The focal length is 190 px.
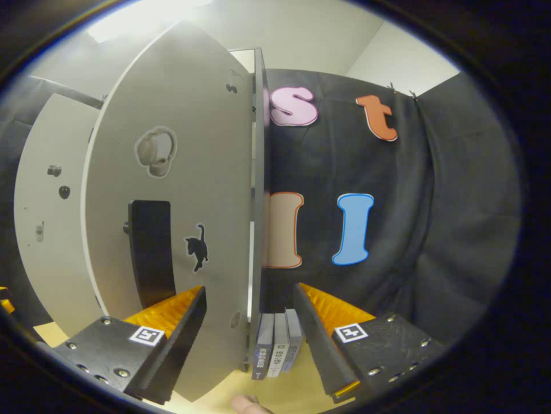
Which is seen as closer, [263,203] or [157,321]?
[157,321]

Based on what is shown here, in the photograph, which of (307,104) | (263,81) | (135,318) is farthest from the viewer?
(307,104)

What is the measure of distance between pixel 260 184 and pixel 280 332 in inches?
16.72

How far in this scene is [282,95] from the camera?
2.137 feet

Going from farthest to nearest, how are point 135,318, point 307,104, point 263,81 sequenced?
point 307,104 → point 263,81 → point 135,318

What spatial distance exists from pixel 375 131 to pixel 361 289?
0.786 meters

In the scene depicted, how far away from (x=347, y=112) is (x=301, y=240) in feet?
2.108

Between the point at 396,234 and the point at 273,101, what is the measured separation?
0.827 metres

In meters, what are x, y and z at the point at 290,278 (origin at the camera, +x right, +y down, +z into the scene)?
(0.070, 0.324, 0.697)

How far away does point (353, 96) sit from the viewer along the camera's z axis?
65.6cm

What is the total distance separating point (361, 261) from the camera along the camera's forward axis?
2.275ft

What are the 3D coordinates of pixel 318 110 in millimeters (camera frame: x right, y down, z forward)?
(193, -450, 657)

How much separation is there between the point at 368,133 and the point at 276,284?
32.01 inches

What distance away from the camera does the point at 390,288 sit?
699mm

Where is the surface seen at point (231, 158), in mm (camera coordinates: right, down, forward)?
(-66, -84, 267)

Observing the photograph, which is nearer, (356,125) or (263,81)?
(263,81)

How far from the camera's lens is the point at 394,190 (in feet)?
2.209

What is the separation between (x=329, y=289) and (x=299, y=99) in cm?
92.1

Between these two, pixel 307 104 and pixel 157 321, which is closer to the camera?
pixel 157 321

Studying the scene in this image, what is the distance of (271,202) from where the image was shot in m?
0.672

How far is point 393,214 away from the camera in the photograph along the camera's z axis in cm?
67.8

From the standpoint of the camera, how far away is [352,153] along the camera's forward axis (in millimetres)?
668

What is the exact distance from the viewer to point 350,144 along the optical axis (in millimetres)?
666
